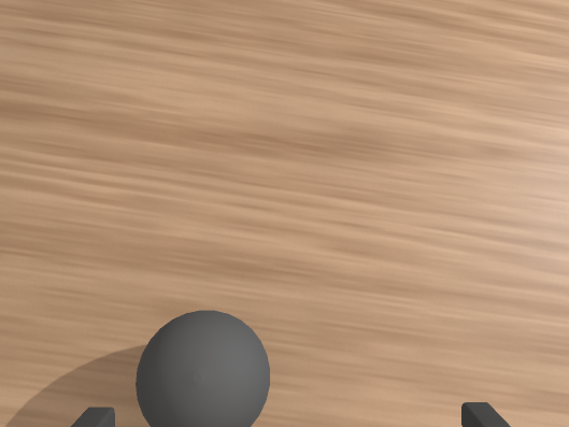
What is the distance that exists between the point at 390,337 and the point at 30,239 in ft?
0.478

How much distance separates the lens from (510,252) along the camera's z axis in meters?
0.196

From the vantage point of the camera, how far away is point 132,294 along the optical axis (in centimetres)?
18.0

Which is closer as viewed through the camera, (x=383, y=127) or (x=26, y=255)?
(x=26, y=255)

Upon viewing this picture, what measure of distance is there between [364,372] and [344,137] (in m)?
0.099

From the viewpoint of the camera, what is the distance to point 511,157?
0.211m

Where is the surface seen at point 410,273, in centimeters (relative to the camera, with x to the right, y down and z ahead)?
(5.1, 2.4, 19.0)

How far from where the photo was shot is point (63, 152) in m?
0.198

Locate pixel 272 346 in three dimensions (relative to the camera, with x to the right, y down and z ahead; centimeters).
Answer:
(-0.4, 5.1, 17.7)

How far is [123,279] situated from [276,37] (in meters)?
0.130

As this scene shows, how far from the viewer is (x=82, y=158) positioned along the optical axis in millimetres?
197

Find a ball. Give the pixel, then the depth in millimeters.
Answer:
(202,380), 132 millimeters

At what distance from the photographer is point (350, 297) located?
0.608 feet

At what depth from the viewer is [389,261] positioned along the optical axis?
0.191m

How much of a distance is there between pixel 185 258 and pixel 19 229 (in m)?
0.066

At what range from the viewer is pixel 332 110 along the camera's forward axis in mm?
213
